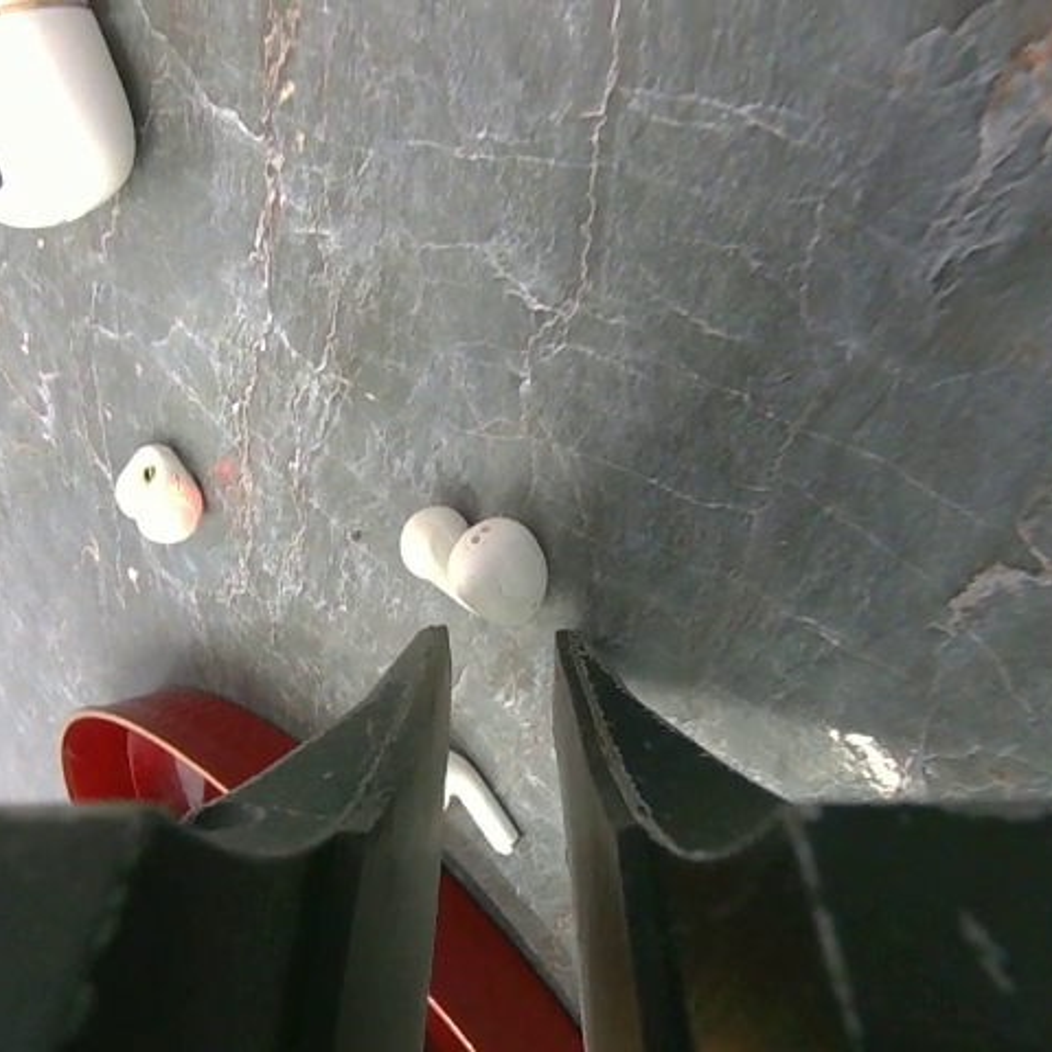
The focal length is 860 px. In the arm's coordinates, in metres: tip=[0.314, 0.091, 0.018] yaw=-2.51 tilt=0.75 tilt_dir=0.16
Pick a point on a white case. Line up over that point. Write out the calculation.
White case: pixel (20, 88)
Spot straight below the gripper: (535, 622)
Offset right in the picture ≈ -0.095 m
Offset up in the picture ≈ 0.084 m
Picture right, in the arm's axes = (cos(yaw), sin(yaw)) = (cos(-2.51), sin(-2.51)) = (-0.807, -0.590)
Picture up, in the arm's axes = (-sin(yaw), cos(yaw)) = (0.590, -0.807)
Move = offset right · picture right + offset up · picture up = -0.095 · (-0.807, -0.590) + 0.084 · (0.590, -0.807) = (0.126, -0.012) m
New position = tip + move = (0.314, 0.091) + (0.126, -0.012) = (0.440, 0.079) m
Length of the move = √(0.126² + (-0.012)²) = 0.127 m
Already lined up (within 0.02 m)? 0.127 ≥ 0.02, so no
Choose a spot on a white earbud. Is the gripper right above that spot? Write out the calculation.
White earbud: pixel (156, 492)
Spot straight below the gripper: (535, 622)
Offset right in the picture ≈ -0.109 m
Offset up in the picture ≈ -0.006 m, ignoring height (the point only appears above the landing spot because of the viewpoint)
Picture right, in the arm's axes = (cos(yaw), sin(yaw)) = (cos(-2.51), sin(-2.51)) = (-0.807, -0.590)
Picture up, in the arm's axes = (-sin(yaw), cos(yaw)) = (0.590, -0.807)
Move = offset right · picture right + offset up · picture up = -0.109 · (-0.807, -0.590) + (-0.006) · (0.590, -0.807) = (0.084, 0.069) m
New position = tip + move = (0.314, 0.091) + (0.084, 0.069) = (0.398, 0.160) m
Length of the move = √(0.084² + 0.069²) = 0.109 m
Lined up (within 0.02 m)? 0.109 ≥ 0.02, so no
